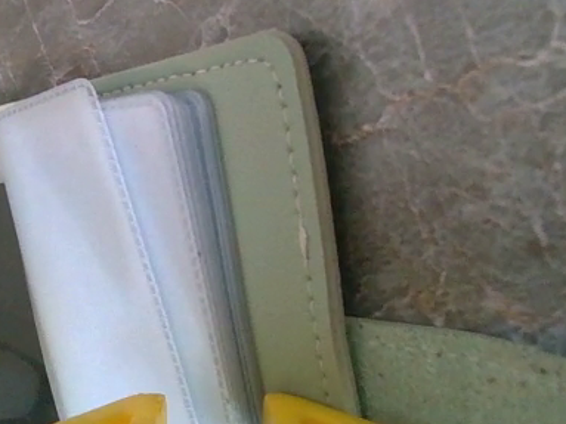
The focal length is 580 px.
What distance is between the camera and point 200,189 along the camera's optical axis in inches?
3.40

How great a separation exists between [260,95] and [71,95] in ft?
0.119

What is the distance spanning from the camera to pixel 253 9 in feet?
0.273

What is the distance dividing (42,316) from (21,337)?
15 millimetres

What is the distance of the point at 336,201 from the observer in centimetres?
8.3

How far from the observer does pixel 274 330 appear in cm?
8.9

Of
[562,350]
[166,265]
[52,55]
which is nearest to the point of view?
[562,350]

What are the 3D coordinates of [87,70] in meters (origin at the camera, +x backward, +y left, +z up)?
(-0.110, 0.039, 0.028)

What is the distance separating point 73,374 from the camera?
121 mm

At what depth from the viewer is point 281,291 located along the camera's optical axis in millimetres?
86

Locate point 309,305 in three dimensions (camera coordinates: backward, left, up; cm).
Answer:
(-8.4, -0.4, -1.3)

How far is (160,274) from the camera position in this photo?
0.094m

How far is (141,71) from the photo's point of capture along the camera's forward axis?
0.095 metres

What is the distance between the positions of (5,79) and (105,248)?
5.9 centimetres

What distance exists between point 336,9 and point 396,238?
3.1 cm

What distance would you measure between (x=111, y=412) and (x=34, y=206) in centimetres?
5.1

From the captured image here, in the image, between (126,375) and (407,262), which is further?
(126,375)

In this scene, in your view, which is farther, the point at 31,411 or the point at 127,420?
the point at 31,411

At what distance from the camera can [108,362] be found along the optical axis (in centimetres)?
11.1

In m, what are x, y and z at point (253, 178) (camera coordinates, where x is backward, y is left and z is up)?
(-0.084, 0.004, 0.005)

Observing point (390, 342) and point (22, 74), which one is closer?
point (390, 342)

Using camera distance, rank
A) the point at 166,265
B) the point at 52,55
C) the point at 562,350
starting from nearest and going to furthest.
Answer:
the point at 562,350 < the point at 166,265 < the point at 52,55

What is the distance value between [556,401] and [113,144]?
0.071m
